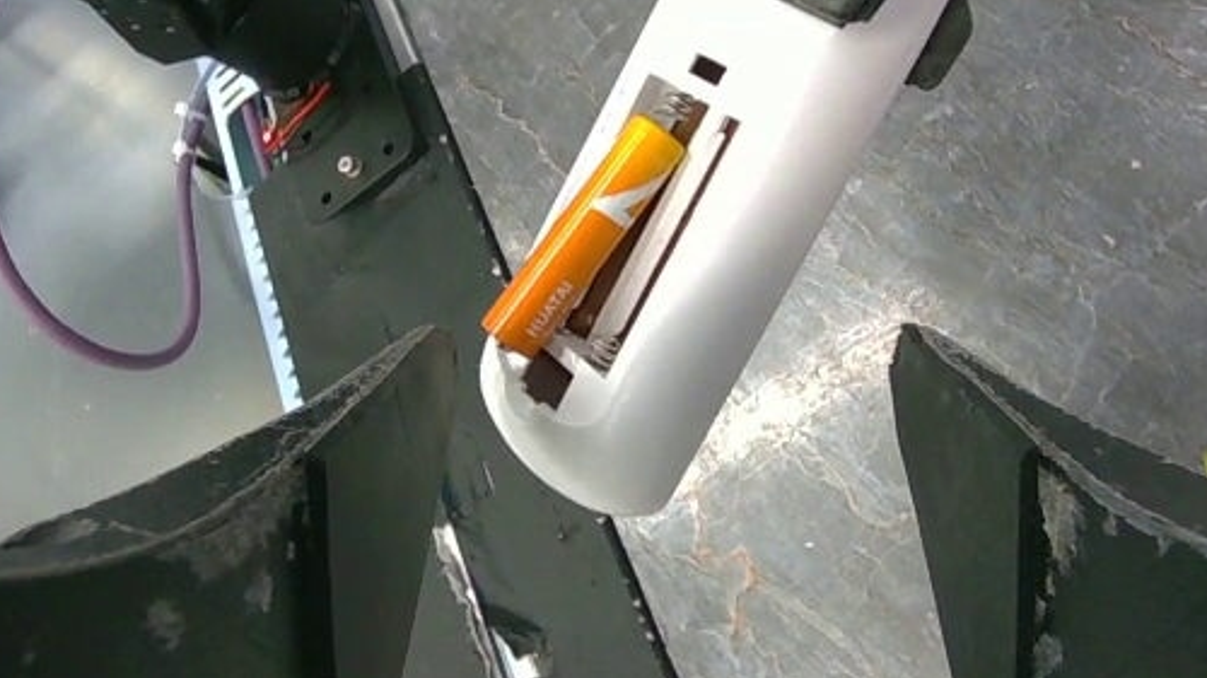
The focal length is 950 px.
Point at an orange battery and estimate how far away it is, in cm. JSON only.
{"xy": [636, 167], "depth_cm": 14.8}
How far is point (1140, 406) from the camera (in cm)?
28.1
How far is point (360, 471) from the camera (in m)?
0.105
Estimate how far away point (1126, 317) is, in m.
0.290
